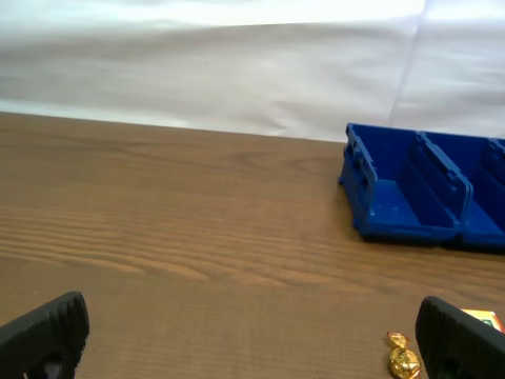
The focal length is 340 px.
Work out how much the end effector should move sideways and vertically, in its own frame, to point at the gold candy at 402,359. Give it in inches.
Right 4.4 inches; down 6.0 inches
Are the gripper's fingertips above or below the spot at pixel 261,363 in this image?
Above
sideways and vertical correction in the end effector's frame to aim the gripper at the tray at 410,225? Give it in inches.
Right 6.2 inches; down 4.6 inches
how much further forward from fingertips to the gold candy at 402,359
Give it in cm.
Roughly 10.6 centimetres
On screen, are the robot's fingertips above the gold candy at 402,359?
Yes
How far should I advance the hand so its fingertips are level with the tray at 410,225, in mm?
Roughly 239 millimetres
